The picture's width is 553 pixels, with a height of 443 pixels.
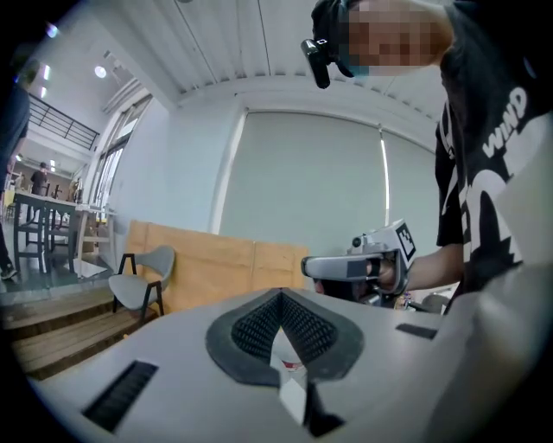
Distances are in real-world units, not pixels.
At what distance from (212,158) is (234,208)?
549mm

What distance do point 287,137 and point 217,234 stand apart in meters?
1.270

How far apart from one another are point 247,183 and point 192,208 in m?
0.582

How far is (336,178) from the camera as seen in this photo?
1.228 metres

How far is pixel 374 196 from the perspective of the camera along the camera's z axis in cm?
118.8

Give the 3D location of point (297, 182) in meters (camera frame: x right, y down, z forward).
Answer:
(0.196, -0.389, 1.240)

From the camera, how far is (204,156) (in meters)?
1.147

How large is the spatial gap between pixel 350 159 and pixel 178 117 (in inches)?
91.14

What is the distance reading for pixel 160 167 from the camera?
3.890 feet

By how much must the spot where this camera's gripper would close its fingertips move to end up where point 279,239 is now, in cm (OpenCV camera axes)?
(0.9, 10.9, 109.0)

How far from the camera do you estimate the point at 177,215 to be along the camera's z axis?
1094 millimetres

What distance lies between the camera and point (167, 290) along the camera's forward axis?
0.955 metres

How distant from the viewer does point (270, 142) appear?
4.261 ft

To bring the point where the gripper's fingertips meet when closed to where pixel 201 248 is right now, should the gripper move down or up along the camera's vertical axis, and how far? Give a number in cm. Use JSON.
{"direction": "down", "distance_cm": 17.8}

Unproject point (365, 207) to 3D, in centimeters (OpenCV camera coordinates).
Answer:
(90.6, -15.0, 118.8)

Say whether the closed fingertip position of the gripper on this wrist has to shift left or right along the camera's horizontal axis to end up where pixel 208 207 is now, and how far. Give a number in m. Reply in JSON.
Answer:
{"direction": "left", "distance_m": 0.624}

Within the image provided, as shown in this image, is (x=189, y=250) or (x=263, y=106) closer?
(x=189, y=250)

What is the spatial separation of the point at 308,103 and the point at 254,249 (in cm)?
172.8

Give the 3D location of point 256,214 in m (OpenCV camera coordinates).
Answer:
(-0.204, -0.072, 1.224)

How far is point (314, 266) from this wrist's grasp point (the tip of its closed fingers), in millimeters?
41

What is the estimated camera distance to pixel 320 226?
3.931 feet

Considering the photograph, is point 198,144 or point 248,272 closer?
point 248,272

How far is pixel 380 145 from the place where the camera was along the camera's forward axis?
1229 mm

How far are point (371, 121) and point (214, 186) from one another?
201.4 cm

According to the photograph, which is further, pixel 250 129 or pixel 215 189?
pixel 250 129
